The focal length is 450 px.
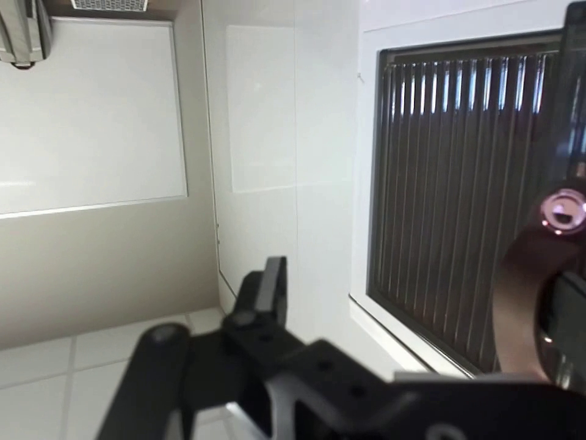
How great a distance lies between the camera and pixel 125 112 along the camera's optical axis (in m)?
2.232

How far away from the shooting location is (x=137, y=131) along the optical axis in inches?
89.32

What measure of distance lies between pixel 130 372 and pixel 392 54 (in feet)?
0.971

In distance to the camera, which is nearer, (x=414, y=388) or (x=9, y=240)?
(x=414, y=388)

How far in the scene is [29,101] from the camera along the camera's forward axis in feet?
6.958

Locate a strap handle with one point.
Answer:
(514, 302)

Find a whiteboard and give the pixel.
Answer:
(63, 117)

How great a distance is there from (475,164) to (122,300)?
7.971 ft

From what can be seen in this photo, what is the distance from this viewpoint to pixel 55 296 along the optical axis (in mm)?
2320

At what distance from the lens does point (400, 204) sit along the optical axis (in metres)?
0.343

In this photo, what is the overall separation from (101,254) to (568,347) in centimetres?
244.5

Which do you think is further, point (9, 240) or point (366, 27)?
point (9, 240)

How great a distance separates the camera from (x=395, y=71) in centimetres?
32.7

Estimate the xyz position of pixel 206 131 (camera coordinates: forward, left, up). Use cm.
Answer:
(237.4, 45.1, 46.5)

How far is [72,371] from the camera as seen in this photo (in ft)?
7.157

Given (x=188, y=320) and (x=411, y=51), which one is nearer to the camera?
(x=411, y=51)

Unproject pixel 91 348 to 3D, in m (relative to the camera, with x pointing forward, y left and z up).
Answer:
(2.310, 1.001, -0.643)

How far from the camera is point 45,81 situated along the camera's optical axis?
211.6 cm

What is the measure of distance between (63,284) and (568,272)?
99.20 inches
